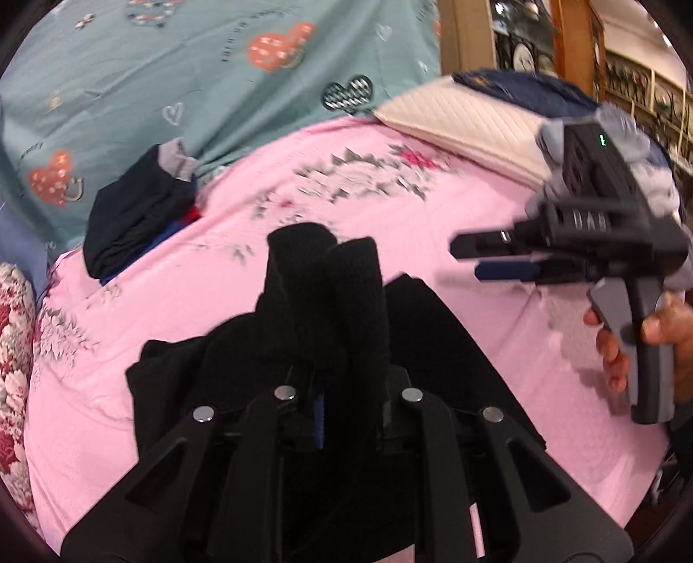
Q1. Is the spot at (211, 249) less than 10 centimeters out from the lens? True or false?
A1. false

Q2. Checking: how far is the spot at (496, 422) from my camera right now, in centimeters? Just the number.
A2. 6.1

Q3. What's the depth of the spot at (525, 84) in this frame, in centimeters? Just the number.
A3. 39.2

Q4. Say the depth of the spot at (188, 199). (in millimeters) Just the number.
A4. 340

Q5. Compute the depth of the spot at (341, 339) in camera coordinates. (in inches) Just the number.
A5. 4.0

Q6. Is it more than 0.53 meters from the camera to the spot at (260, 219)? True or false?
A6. false

